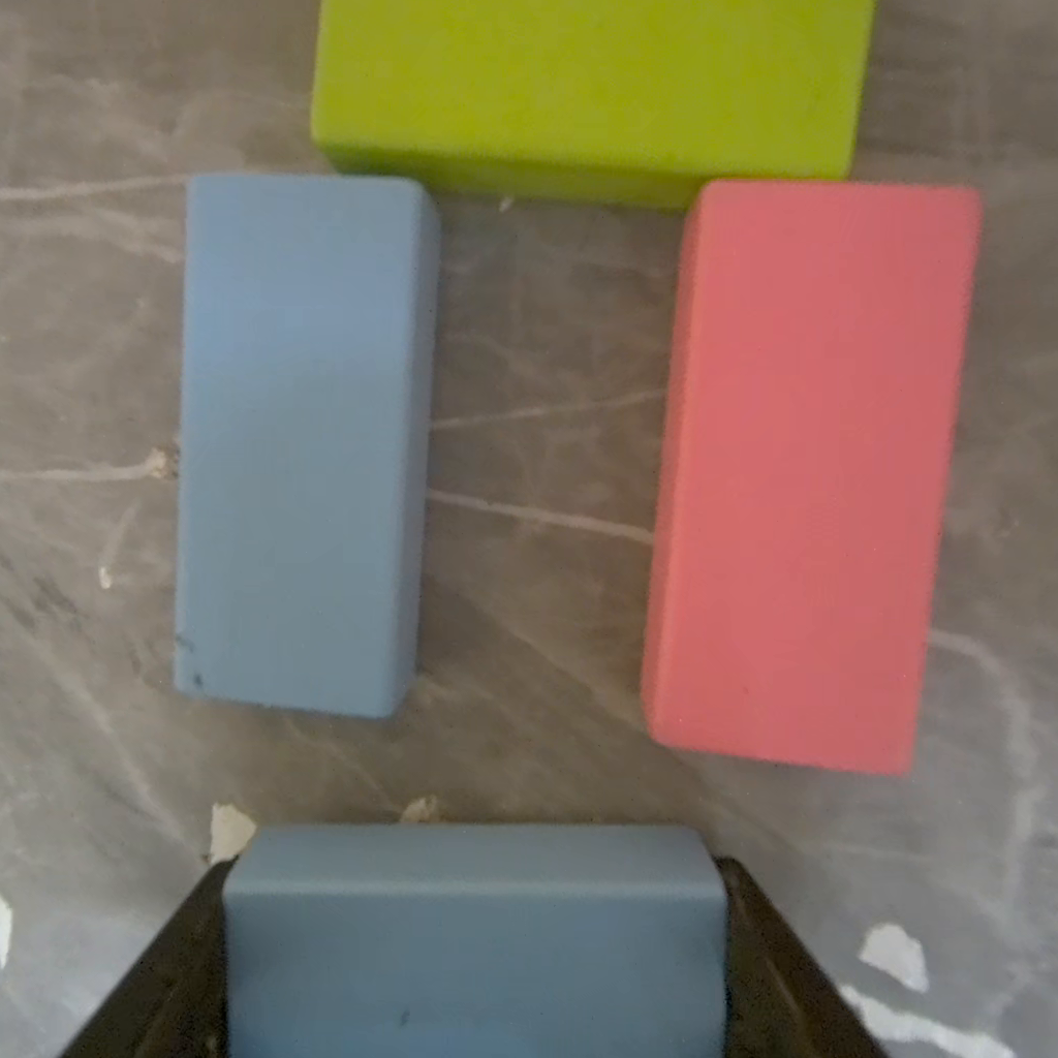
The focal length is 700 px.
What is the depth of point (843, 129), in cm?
6.5
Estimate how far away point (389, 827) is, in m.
0.085
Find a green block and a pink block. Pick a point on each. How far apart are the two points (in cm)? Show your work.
Green block: at (603, 40), depth ≈ 6.7 cm
Pink block: at (825, 289), depth ≈ 6.6 cm
Difference in the image plane ≈ 3.0 cm
Depth difference = 6.7 - 6.6 = 0.1 cm
Total distance = sqrt(difference in the image plane^2 + depth difference^2) = sqrt(3.0^2 + 0.1^2) = 3.0 cm
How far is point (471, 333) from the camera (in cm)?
8.3
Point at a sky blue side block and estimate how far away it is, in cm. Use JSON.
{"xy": [308, 341], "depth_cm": 7.2}
